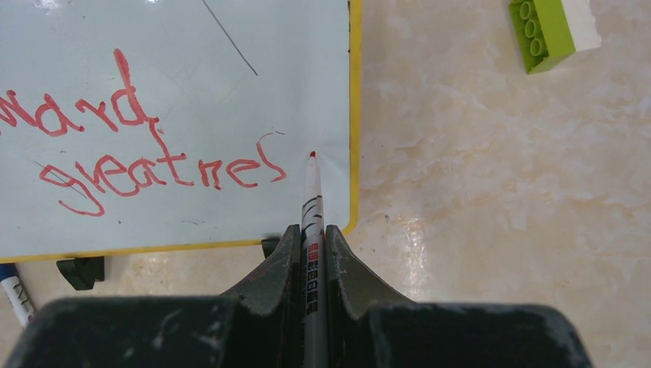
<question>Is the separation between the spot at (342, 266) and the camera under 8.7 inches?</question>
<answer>yes</answer>
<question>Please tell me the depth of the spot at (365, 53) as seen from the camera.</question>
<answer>Approximately 28.5 centimeters.</answer>
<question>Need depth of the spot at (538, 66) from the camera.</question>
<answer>Around 26.5 centimeters.</answer>
